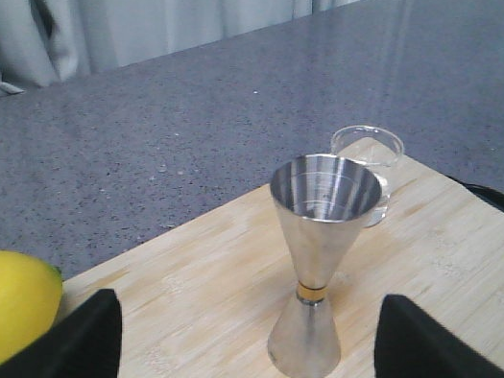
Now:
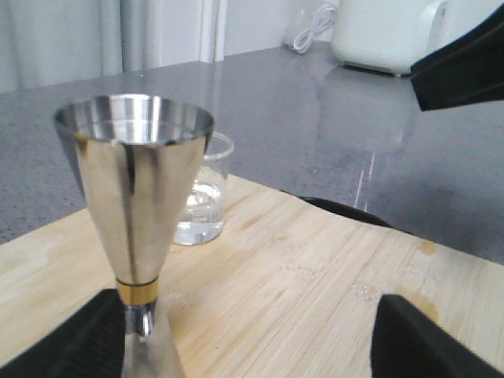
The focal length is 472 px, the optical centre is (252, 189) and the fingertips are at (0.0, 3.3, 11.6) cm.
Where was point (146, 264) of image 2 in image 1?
[319, 279]
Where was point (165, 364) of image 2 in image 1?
[326, 339]
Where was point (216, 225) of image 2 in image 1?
[381, 210]
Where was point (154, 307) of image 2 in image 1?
[322, 302]
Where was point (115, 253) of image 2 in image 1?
[300, 270]
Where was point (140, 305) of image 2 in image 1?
[313, 301]
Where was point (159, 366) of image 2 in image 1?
[321, 341]
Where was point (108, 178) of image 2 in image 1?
[300, 235]
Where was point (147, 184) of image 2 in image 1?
[325, 241]
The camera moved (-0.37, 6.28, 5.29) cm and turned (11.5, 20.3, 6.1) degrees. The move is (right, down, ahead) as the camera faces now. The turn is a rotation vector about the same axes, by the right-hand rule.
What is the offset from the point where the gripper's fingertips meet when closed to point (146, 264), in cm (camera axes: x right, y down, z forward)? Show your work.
Match in image 1: (319, 279)
Lens distortion: small
Corrected for the turn = (319, 279) rotated by (-11.5, -20.3, -6.1) degrees = (164, 386)
Parallax in y = 386 - 264 = 122 px
Pixels from centre = 386 - 189 = 197 px
Depth = (focal length * move down - pixels from centre * move ahead) / parallax = (472 * 6.28 - 197 * 5.29) / 122 = (2964.16 - 1042.13) / 122 = 1922.03 / 122 = 15.8 cm
Right of the camera = (x - centre x) * depth / focal length = (146 - 252) * 15.8 / 472 = -3.5 cm
Down from the camera = (y - centre y) * depth / focal length = (264 - 189) * 15.8 / 472 = 2.5 cm
Offset = (right, down, depth) - fingertips = (-3.5, 2.5, 15.8) - (0.0, 3.3, 11.6) = (-3.5, -0.8, 4.2) cm
Between the fingers? no
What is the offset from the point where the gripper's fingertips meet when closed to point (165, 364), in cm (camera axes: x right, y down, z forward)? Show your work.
Match in image 1: (326, 339)
Lens distortion: small
Corrected for the turn = (326, 339) rotated by (-11.5, -20.3, -6.1) degrees = (178, 453)
Parallax in y = 453 - 364 = 89 px
Pixels from centre = 453 - 189 = 264 px
Depth = (focal length * move down - pixels from centre * move ahead) / parallax = (472 * 6.28 - 264 * 5.29) / 89 = (2964.16 - 1396.56) / 89 = 1567.6 / 89 = 17.6 cm
Right of the camera = (x - centre x) * depth / focal length = (165 - 252) * 17.6 / 472 = -3.2 cm
Down from the camera = (y - centre y) * depth / focal length = (364 - 189) * 17.6 / 472 = 6.5 cm
Offset = (right, down, depth) - fingertips = (-3.2, 6.5, 17.6) - (0.0, 3.3, 11.6) = (-3.2, 3.2, 6.0) cm
Between the fingers? no
